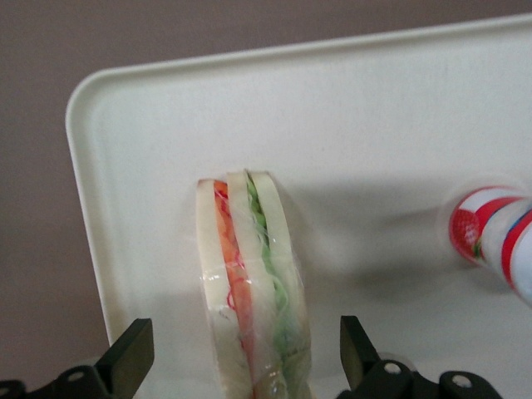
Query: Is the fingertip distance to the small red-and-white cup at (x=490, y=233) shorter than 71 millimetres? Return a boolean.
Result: False
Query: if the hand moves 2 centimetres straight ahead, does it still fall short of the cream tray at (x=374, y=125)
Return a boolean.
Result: True
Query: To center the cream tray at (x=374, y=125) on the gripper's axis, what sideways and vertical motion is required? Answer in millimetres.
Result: Move the gripper 77 millimetres right and 94 millimetres up.
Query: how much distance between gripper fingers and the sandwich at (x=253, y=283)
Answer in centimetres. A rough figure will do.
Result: Something like 3 centimetres.
